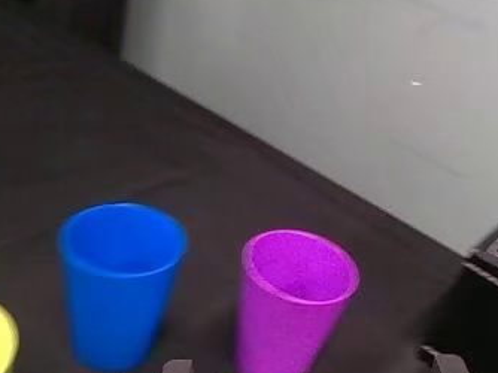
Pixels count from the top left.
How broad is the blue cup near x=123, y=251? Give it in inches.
2.1
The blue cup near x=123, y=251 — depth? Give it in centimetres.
34.9
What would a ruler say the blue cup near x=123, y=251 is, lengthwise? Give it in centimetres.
9.5
